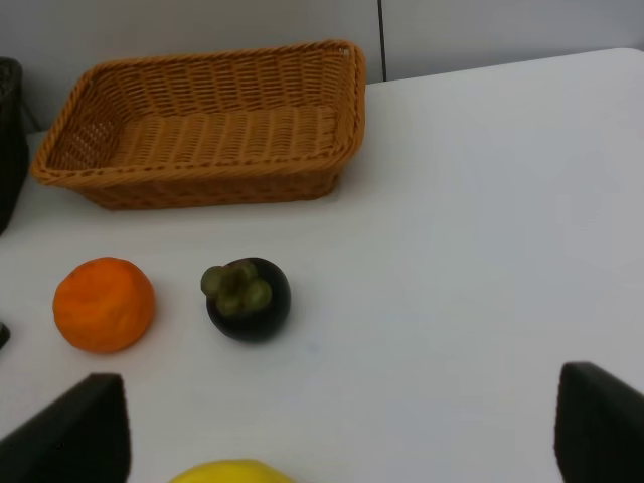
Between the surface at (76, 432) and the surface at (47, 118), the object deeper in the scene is the surface at (47, 118).
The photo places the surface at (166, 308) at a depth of 0.49 m.
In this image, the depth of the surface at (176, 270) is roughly 0.52 m.
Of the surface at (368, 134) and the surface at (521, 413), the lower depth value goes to the surface at (521, 413).
